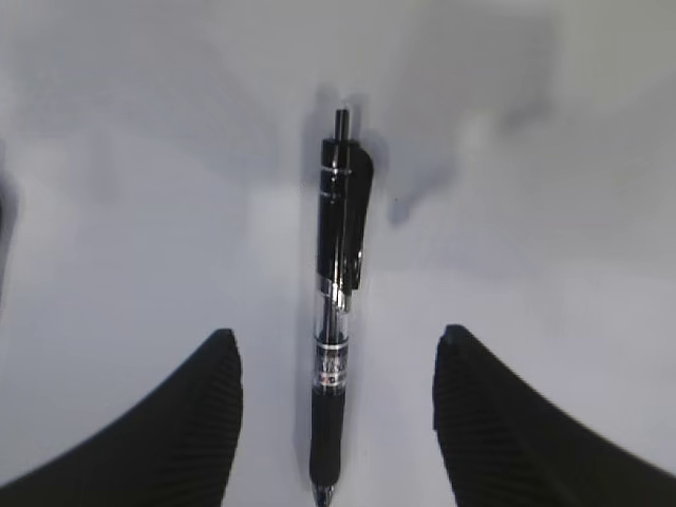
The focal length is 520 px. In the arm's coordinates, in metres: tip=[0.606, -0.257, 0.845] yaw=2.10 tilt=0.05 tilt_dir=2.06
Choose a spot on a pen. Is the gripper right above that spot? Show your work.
Pen: at (338, 318)
Spot straight below the gripper: (325, 258)
Error right in the picture ≈ 0.004 m
Error up in the picture ≈ -0.022 m
Picture right, in the arm's axes = (cos(yaw), sin(yaw)) = (cos(2.10), sin(2.10)) = (-0.505, 0.863)
Picture up, in the arm's axes = (-sin(yaw), cos(yaw)) = (-0.863, -0.505)
Move = error right × picture right + error up × picture up = 0.004 × (-0.505, 0.863) + (-0.022) × (-0.863, -0.505) = (0.017, 0.015) m
Goal = tip + move = (0.606, -0.257) + (0.017, 0.015) = (0.623, -0.242) m
Length of the move = √(0.017² + 0.015²) = 0.023 m
Lined up (within 0.02 m)? 0.023 ≥ 0.02, so no
